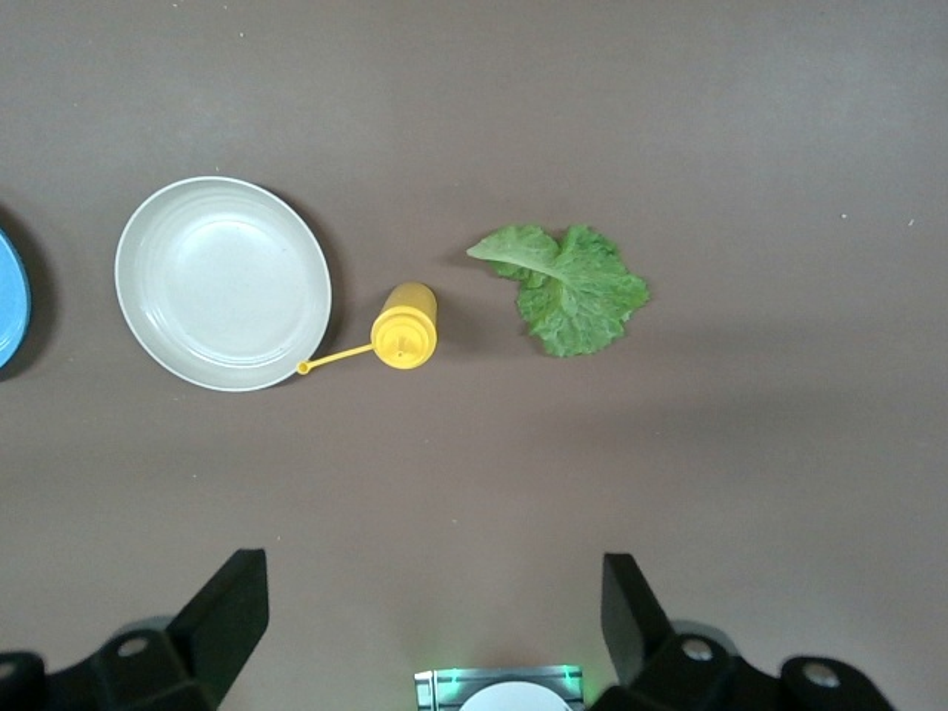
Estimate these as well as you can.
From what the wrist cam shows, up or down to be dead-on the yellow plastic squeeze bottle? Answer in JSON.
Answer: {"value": "up"}
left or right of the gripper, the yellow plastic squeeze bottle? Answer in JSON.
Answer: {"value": "left"}
